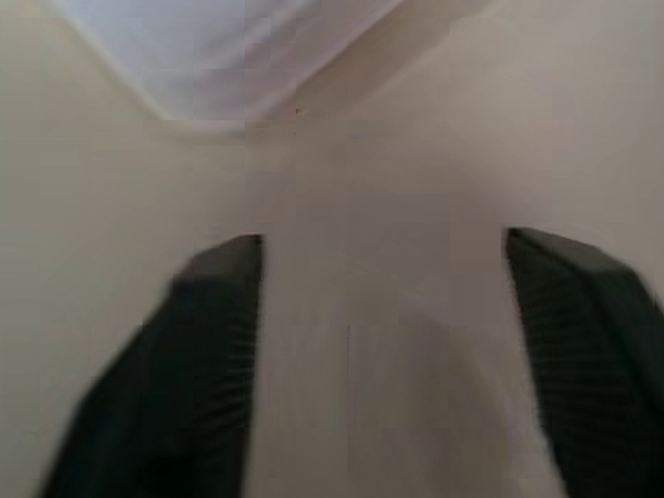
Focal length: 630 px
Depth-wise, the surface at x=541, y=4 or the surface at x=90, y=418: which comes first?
The surface at x=90, y=418.
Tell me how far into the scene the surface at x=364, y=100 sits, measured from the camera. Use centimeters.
~13.1 cm.
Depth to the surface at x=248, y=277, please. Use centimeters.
~8.3 cm.
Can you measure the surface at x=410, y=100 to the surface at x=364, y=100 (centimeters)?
~1.0 cm.
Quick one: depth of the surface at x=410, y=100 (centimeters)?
~13.2 cm.
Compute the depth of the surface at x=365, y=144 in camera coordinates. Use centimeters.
~12.8 cm.
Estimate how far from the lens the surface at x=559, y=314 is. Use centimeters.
~8.2 cm.
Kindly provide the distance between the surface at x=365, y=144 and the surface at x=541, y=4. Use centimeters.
~5.5 cm.
